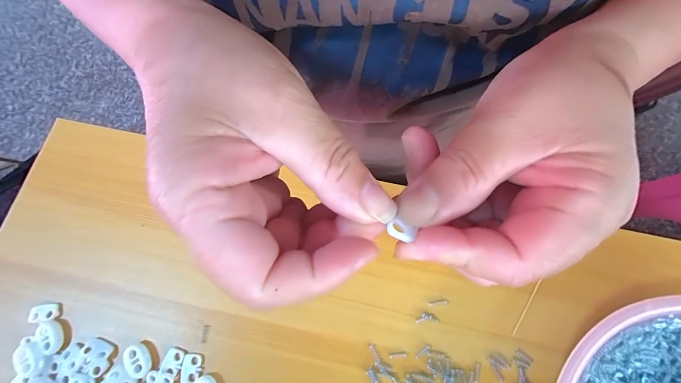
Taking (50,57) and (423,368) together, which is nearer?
(423,368)

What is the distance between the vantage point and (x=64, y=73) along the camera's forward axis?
3.057 feet

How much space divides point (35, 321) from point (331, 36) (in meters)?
0.285

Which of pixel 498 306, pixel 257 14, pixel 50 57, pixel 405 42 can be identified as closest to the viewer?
pixel 257 14

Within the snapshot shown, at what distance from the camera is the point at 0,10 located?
3.329ft

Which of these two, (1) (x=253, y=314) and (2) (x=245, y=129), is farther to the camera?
(1) (x=253, y=314)

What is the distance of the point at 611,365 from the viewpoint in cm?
17.4

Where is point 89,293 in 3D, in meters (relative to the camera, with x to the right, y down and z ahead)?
(-0.186, 0.076, 0.219)

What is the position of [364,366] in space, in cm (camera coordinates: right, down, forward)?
(1.6, 11.7, 19.7)

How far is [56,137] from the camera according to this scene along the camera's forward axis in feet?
0.821

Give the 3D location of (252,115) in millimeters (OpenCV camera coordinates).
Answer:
(-28, -24, 94)

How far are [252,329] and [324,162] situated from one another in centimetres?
16.3

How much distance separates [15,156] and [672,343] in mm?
1356

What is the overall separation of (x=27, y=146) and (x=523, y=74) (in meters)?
1.265

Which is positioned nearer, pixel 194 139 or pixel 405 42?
pixel 194 139

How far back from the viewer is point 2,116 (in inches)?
35.73

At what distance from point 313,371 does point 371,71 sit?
0.203 m

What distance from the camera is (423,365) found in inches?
7.77

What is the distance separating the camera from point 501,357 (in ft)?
0.649

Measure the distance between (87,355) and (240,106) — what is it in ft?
0.735

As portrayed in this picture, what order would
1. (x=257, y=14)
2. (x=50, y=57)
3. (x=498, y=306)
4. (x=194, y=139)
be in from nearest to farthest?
(x=194, y=139), (x=257, y=14), (x=498, y=306), (x=50, y=57)

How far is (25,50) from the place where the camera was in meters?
0.972

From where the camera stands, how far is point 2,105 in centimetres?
91.7
